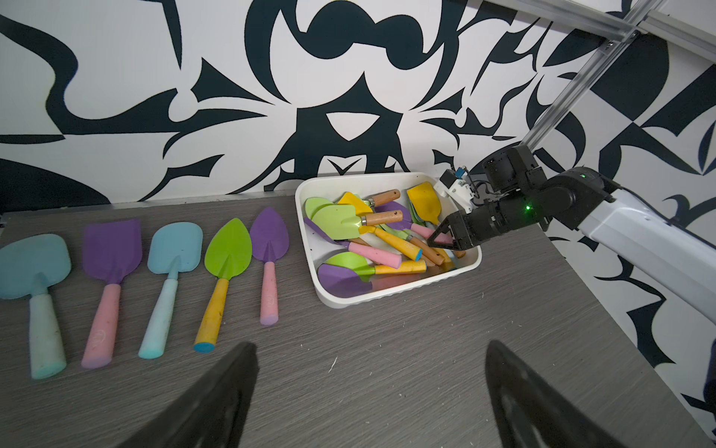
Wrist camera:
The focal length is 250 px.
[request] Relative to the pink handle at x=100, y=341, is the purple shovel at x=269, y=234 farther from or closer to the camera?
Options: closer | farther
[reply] farther
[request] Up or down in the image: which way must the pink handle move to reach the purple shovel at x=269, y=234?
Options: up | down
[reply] up
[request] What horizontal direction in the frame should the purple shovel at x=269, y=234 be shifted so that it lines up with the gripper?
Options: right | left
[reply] right
